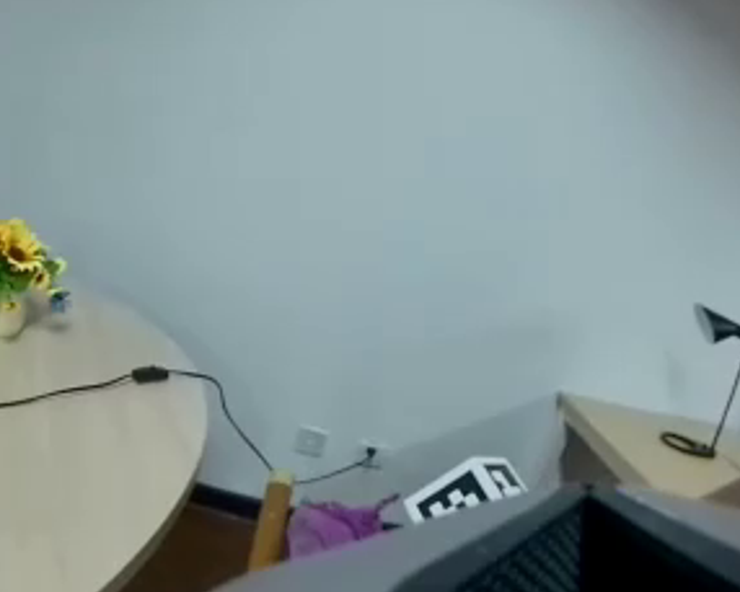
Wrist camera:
Q: How far is the spot at pixel (345, 127) from the spot at pixel (376, 65)?
A. 7.7 inches
B. 14.0 inches
A: A.
Q: Checking: how far is the spot at pixel (536, 68) from my camera right now?
A. 62.1 inches
B. 39.9 inches
C. 96.7 inches
D. 25.6 inches
A: B.
Q: Say the depth of the spot at pixel (384, 391).
A. 47.5 inches
B. 19.7 inches
C. 30.6 inches
A: A.
